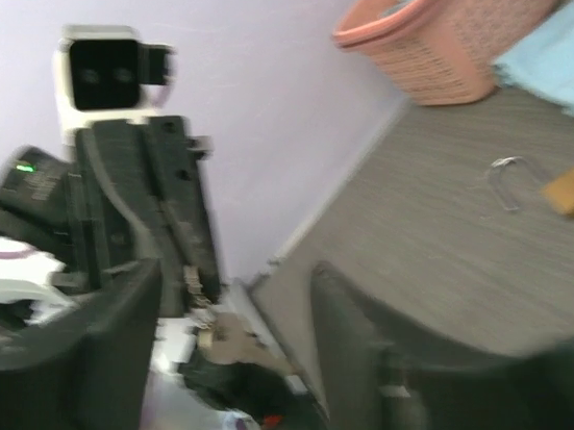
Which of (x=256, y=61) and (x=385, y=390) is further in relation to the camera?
(x=256, y=61)

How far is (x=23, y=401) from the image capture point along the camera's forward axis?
62 mm

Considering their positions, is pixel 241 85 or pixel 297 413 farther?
pixel 241 85

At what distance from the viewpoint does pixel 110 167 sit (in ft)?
0.680

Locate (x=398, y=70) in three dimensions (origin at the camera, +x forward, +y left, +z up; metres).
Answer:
(0.671, -0.160, 0.210)

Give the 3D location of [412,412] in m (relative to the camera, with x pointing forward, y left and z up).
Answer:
(0.077, -0.021, -0.033)

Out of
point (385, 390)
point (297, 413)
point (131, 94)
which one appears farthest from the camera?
point (297, 413)

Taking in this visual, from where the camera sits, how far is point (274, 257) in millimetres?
812

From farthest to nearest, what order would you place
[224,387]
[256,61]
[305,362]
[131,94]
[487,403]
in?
[256,61] > [305,362] > [224,387] > [131,94] > [487,403]

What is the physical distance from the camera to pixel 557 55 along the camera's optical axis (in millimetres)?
551

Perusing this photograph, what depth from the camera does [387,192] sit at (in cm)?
68.7

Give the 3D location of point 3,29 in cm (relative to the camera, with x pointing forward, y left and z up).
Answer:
(60.5, 40.7, 26.7)

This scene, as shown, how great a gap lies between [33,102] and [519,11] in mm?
698

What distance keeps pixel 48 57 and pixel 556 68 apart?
2.204 feet

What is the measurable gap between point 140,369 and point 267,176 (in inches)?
27.72

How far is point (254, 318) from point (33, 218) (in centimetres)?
49.6

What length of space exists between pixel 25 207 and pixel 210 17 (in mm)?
529

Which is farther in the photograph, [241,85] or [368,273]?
[241,85]

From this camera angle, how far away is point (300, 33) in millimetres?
767

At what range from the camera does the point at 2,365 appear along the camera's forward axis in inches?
2.28

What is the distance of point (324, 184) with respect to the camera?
0.846m

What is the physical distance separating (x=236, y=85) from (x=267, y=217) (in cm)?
24.6

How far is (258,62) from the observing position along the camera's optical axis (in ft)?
2.480
